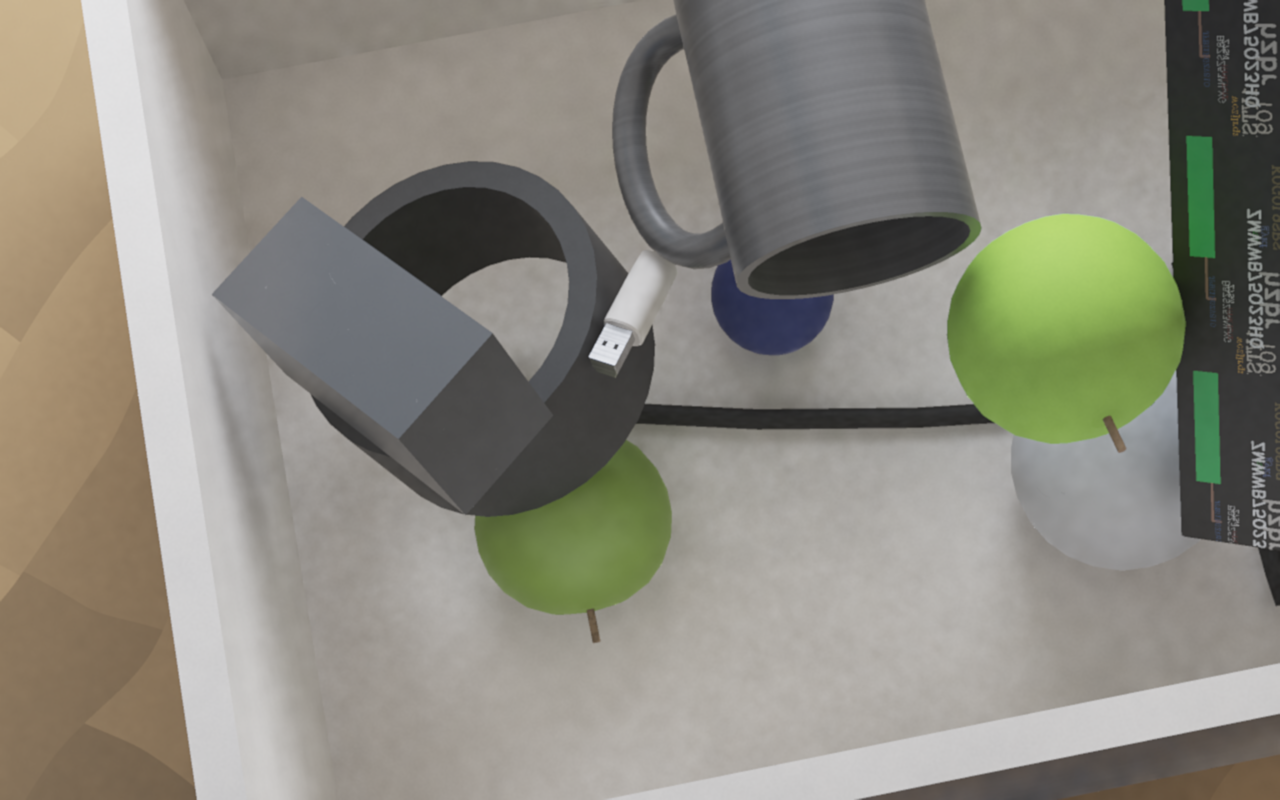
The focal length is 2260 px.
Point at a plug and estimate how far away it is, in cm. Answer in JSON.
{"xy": [633, 311], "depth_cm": 62.4}
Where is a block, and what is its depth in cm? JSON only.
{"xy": [385, 353], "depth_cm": 58.2}
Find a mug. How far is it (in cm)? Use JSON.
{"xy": [805, 143], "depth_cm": 56.6}
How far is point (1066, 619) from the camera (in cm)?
71.0
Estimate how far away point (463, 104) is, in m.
0.759
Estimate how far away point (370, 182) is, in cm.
75.2
